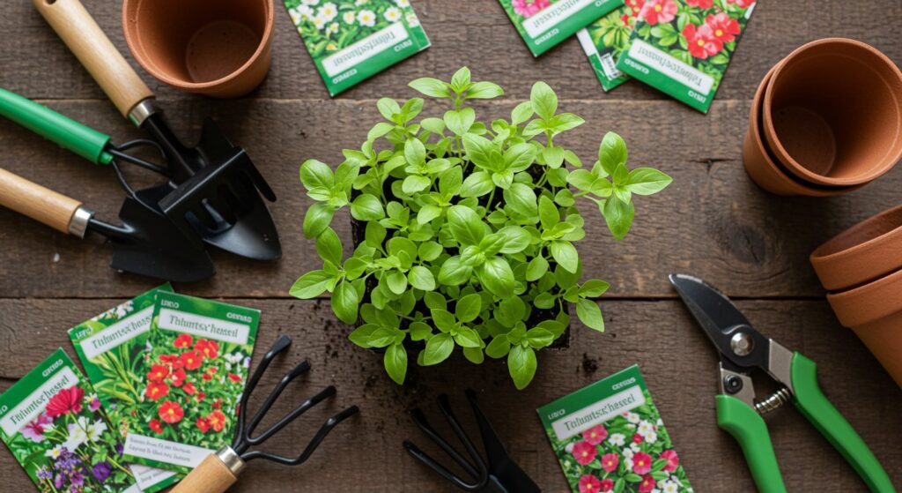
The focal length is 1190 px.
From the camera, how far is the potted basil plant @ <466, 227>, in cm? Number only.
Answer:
65.3
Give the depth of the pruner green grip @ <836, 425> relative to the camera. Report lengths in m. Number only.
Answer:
0.791
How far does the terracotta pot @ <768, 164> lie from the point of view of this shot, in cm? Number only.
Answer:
77.1
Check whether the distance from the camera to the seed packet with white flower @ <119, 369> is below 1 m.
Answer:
yes
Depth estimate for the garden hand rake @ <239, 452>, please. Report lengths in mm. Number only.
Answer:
792
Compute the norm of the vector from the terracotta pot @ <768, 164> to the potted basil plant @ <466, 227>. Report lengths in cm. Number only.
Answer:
23.5
